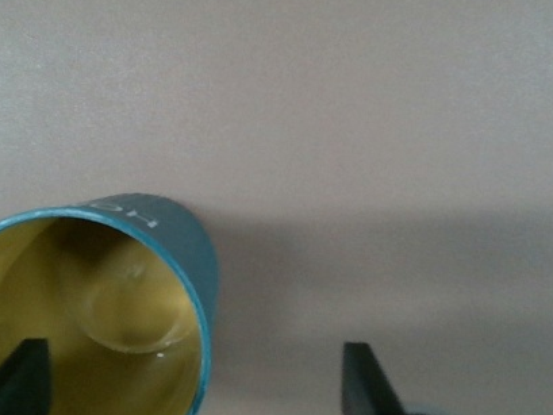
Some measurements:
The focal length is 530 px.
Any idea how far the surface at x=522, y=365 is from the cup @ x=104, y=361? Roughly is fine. 0.19 metres
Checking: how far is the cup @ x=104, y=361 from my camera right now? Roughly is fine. 0.23 metres
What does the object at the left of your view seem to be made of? It seems to be made of smooth, hard material, perhaps plastic or metal.
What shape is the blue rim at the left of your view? Round, like a ring
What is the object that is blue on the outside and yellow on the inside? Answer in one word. Cup
